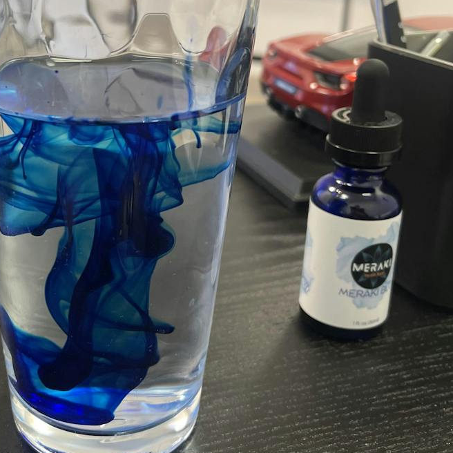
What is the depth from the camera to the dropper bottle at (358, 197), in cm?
32.5
